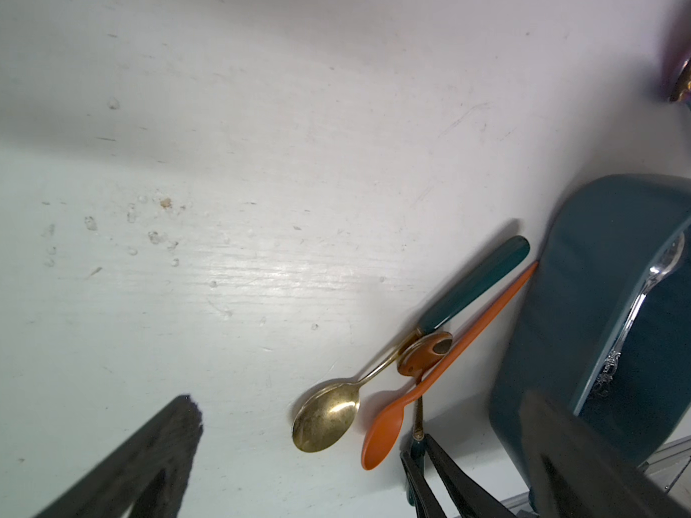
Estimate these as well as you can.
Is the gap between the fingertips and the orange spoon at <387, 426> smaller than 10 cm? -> no
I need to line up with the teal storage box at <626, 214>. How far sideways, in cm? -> It's 14.8 cm right.
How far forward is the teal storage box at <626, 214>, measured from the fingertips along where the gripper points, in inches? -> I'd say 4.2 in.
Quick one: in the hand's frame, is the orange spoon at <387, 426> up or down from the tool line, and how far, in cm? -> You'd move 14.6 cm down.
